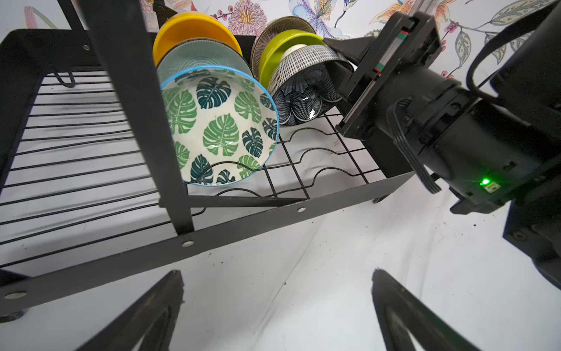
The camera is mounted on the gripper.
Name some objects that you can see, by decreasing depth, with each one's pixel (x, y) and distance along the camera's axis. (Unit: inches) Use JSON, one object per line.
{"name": "brown bowl", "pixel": [276, 27], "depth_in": 10.6}
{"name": "green bowl", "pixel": [273, 53], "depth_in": 9.8}
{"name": "leaf pattern bowl", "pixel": [223, 124], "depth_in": 9.2}
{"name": "orange bowl", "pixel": [182, 26], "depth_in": 8.7}
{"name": "teal bowl", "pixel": [190, 53], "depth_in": 7.5}

